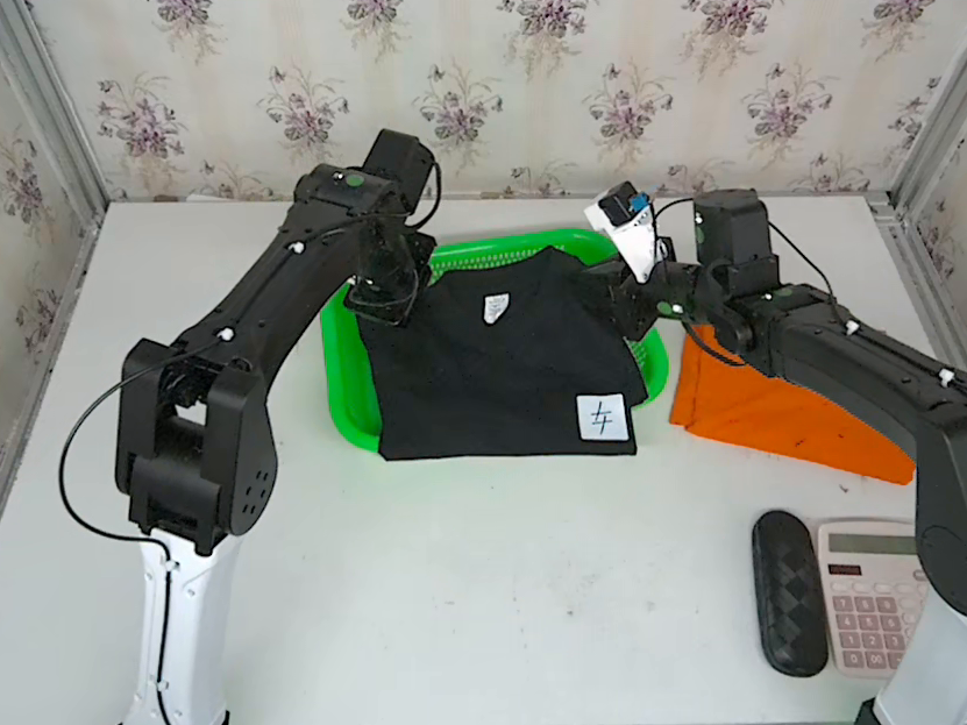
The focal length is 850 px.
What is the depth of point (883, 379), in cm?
57.6
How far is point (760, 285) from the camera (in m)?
0.744
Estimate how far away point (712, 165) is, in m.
1.245
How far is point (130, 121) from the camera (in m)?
1.175
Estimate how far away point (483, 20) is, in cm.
107.3
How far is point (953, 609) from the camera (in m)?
0.523
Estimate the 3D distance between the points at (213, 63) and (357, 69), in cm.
18.9
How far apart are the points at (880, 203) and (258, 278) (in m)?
0.993
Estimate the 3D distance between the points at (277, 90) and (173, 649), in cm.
74.6
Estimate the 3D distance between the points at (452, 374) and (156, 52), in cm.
57.8
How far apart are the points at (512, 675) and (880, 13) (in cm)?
89.0
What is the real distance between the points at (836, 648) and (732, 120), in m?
0.682
